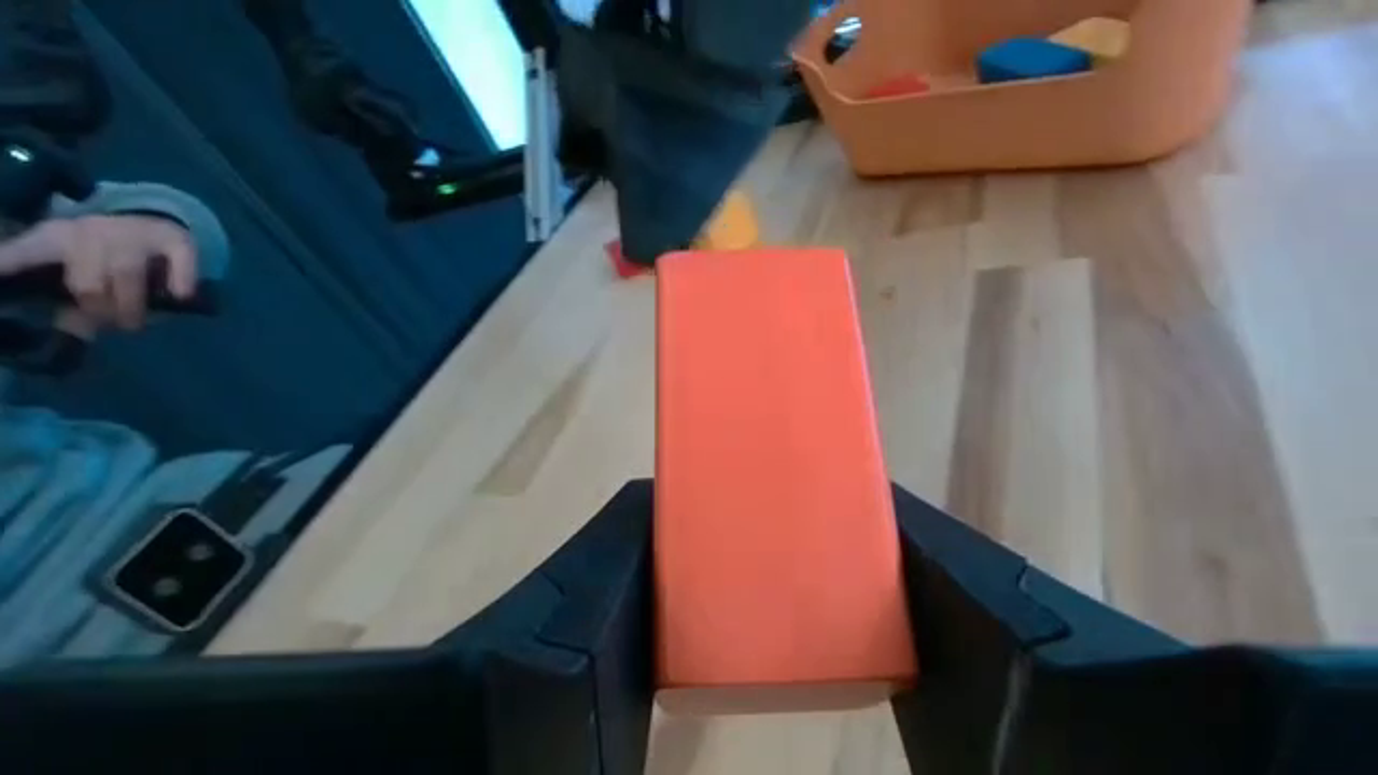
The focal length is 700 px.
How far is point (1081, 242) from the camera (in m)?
0.294
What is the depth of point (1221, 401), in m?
0.212
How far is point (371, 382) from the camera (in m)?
2.184
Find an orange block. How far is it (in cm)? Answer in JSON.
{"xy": [782, 612], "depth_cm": 7.7}
